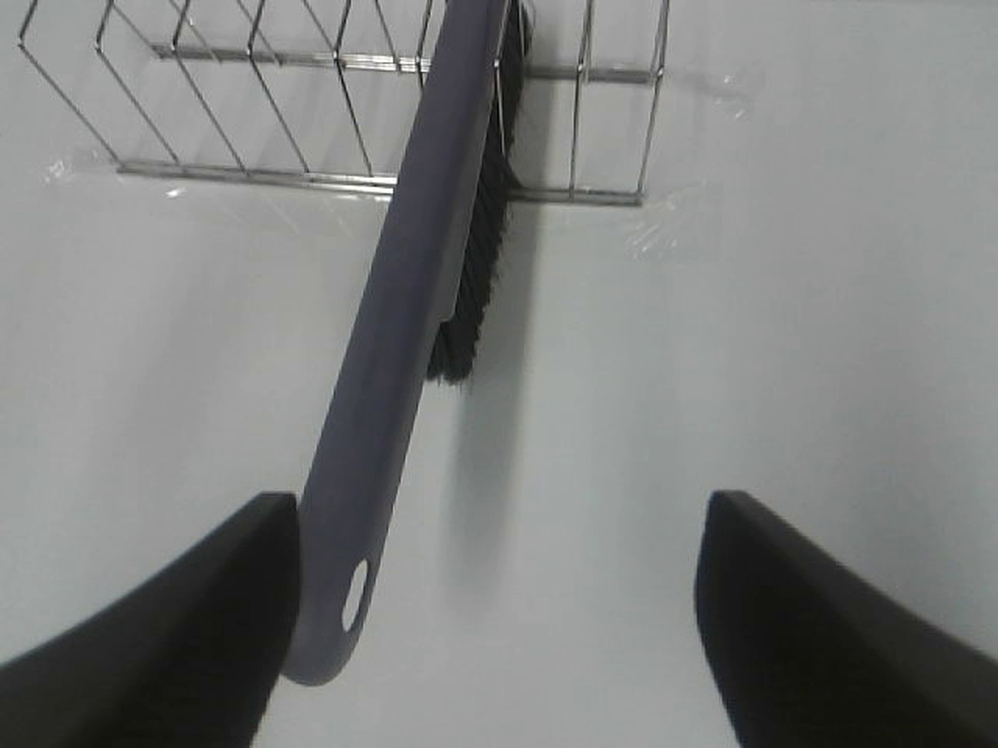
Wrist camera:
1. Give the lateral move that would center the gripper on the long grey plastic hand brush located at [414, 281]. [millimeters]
Best guess: 28 mm to the left.
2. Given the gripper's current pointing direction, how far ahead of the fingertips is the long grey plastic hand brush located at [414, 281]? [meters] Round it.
Around 0.18 m to go.
